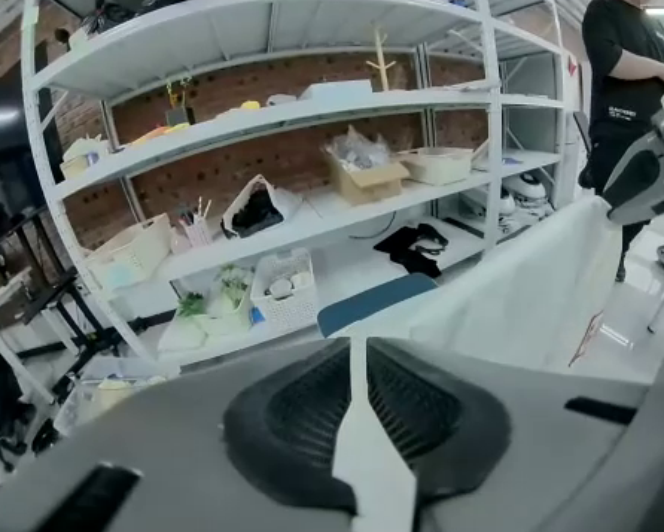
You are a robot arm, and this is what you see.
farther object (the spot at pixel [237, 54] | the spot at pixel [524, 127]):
The spot at pixel [524, 127].
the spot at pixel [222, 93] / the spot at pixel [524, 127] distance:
2.4 metres.
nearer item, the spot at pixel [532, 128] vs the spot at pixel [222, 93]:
The spot at pixel [222, 93].
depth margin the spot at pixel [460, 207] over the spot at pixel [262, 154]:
0.3 metres.
